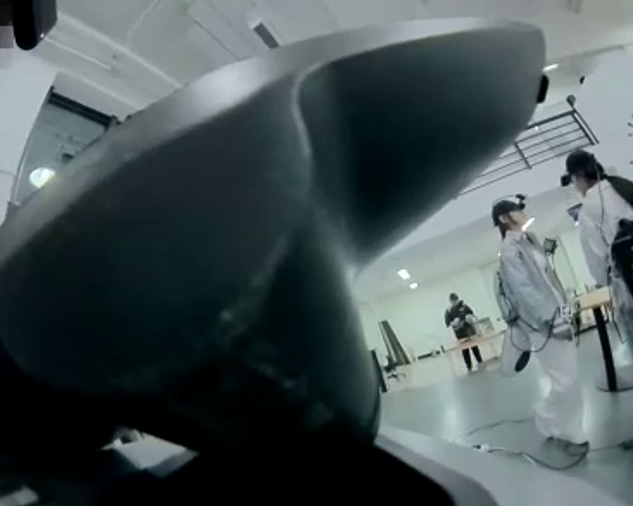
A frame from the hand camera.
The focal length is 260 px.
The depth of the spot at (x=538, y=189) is 382 cm.
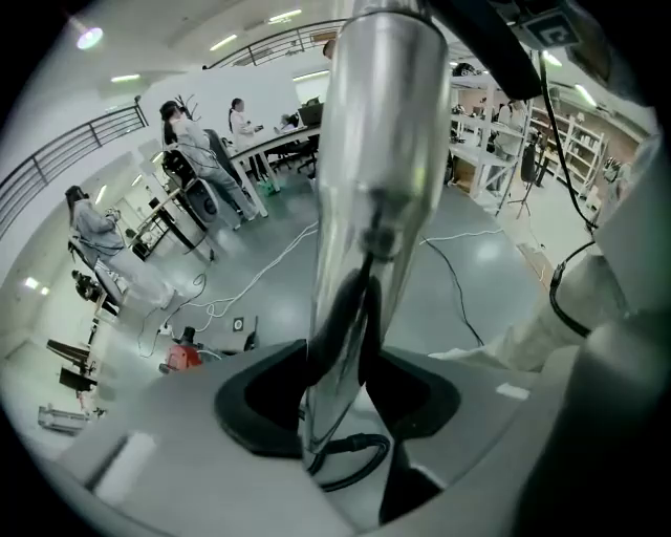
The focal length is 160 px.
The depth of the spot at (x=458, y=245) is 96 cm.
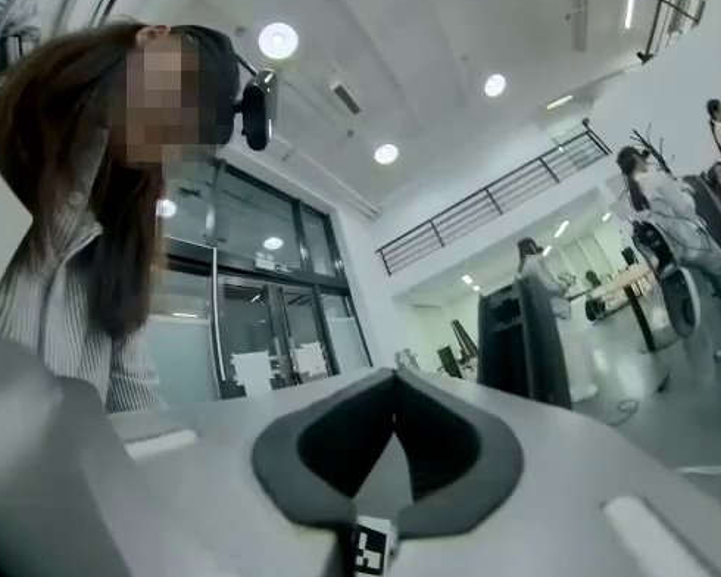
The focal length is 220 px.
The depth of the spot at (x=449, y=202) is 479 cm.
